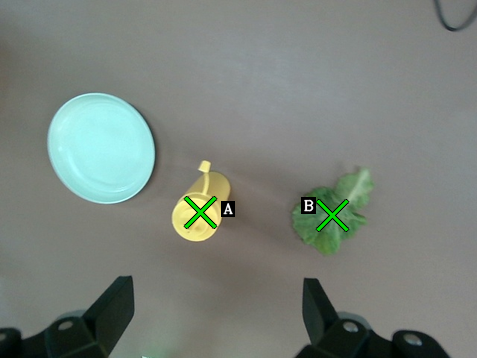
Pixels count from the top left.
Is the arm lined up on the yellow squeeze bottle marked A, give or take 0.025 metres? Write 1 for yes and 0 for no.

0

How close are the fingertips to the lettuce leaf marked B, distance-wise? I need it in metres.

0.387

